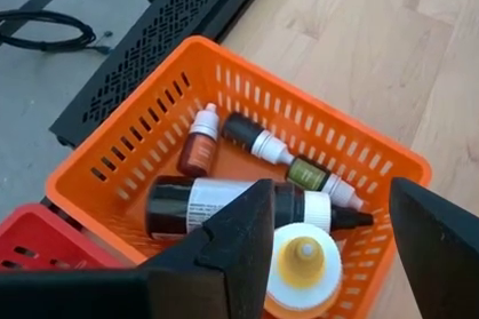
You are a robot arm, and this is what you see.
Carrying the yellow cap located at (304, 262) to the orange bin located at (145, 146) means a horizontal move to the left in the frame.
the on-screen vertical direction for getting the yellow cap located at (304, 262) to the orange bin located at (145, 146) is up
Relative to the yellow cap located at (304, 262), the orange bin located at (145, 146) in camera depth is farther.
